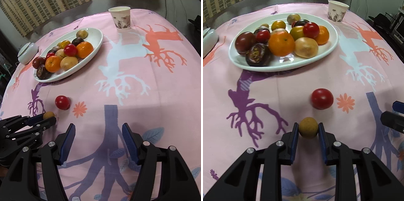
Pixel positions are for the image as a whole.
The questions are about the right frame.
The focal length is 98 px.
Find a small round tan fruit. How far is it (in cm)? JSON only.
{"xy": [308, 127], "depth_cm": 10.9}
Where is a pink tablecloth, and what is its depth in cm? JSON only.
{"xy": [292, 82], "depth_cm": 15.7}
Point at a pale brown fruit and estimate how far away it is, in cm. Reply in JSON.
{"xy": [306, 47], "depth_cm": 14.8}
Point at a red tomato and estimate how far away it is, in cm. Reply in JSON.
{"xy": [322, 99], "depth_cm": 13.1}
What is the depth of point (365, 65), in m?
0.19
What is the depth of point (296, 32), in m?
0.16
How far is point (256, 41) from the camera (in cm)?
13.4
